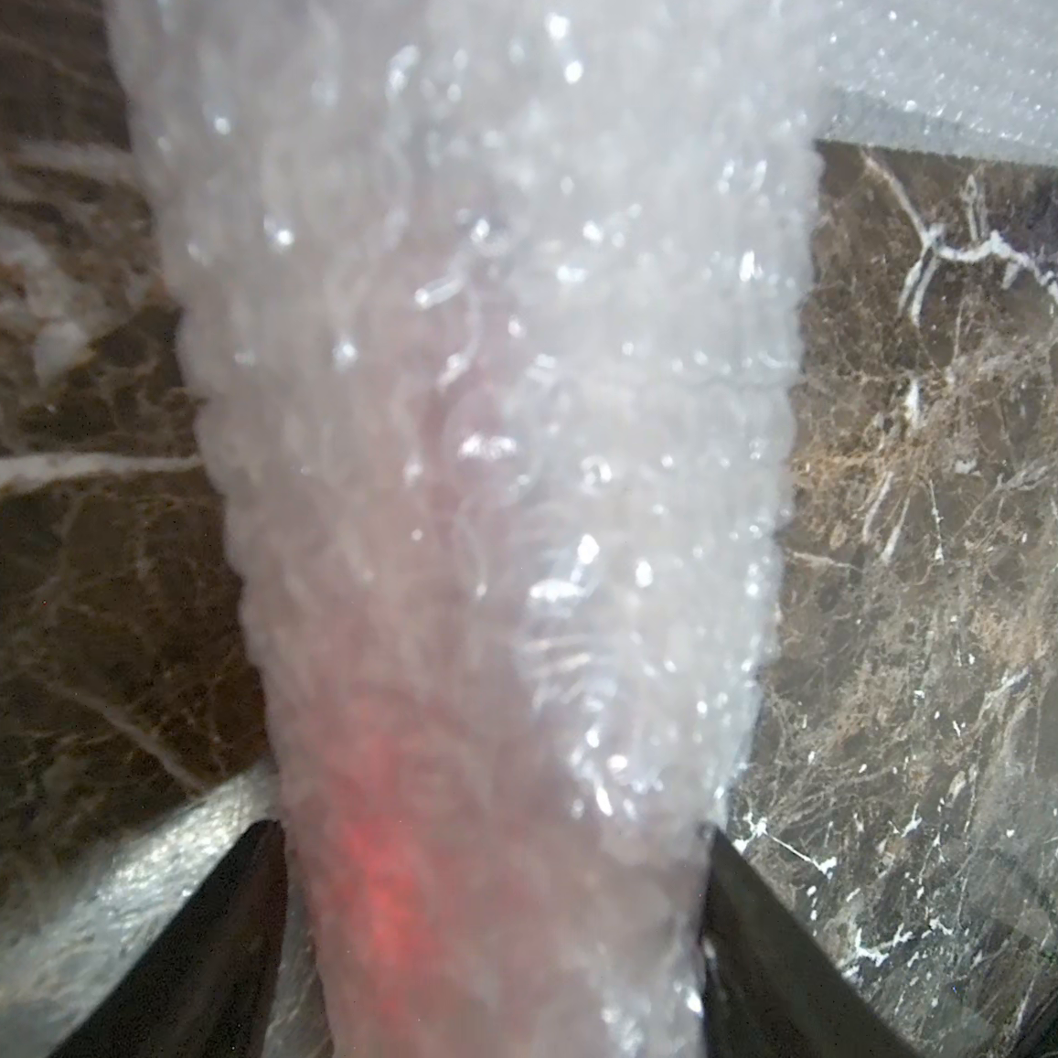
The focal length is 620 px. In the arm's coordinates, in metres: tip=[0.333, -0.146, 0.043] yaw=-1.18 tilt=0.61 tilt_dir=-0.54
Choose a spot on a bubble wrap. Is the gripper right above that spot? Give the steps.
Bubble wrap: pixel (1000, 58)
Going straight down, the gripper lands at: (395, 755)
Offset right in the picture ≈ 0.205 m
Offset up in the picture ≈ 0.170 m
Picture right, in the arm's axes = (cos(yaw), sin(yaw)) = (cos(-1.18), sin(-1.18)) = (0.381, -0.925)
Picture up, in the arm's axes = (-sin(yaw), cos(yaw)) = (0.925, 0.381)
Move = offset right × picture right + offset up × picture up = 0.205 × (0.381, -0.925) + 0.170 × (0.925, 0.381) = (0.235, -0.125) m
Goal = tip + move = (0.333, -0.146) + (0.235, -0.125) = (0.568, -0.271) m
Length of the move = √(0.235² + (-0.125)²) = 0.266 m
Lined up (within 0.02 m)? 0.266 ≥ 0.02, so no
